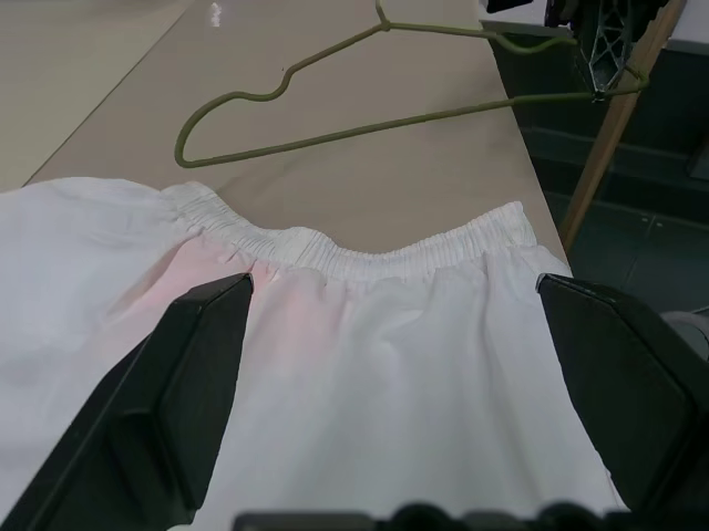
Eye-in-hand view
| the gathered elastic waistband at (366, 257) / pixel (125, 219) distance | 15.8 centimeters |
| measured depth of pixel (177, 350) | 6.7 centimeters |
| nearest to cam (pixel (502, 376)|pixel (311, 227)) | pixel (502, 376) |
